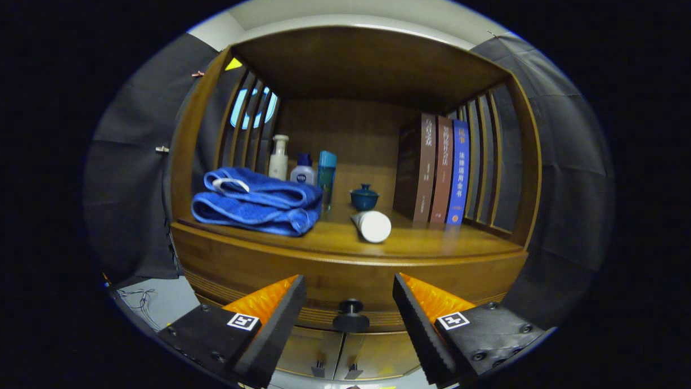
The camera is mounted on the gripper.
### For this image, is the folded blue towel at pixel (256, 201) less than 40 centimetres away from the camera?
Yep

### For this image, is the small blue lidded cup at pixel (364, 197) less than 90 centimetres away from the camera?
Yep

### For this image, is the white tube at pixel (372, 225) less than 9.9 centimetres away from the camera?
Nope

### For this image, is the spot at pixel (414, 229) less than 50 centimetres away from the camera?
Yep

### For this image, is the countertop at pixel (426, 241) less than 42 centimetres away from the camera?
Yep

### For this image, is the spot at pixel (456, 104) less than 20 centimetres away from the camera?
Nope

